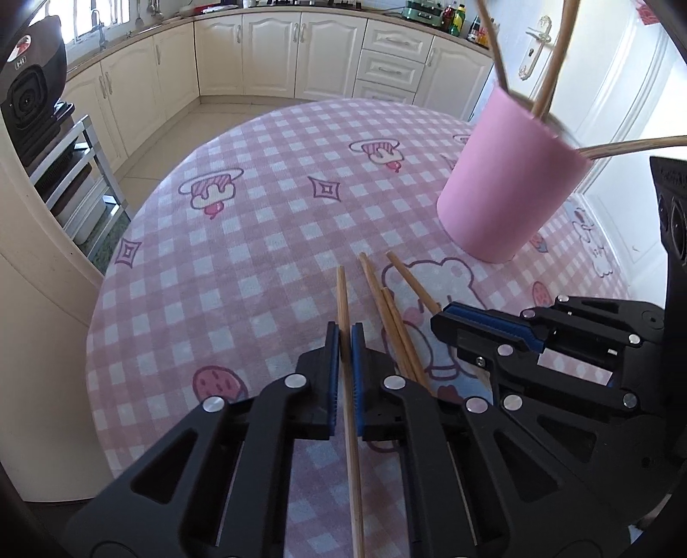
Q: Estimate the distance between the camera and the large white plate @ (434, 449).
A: This image doesn't seem to have a large white plate in it.
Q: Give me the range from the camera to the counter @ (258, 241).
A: 160mm
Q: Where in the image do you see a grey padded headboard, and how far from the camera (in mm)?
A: The camera can't see the grey padded headboard from here.
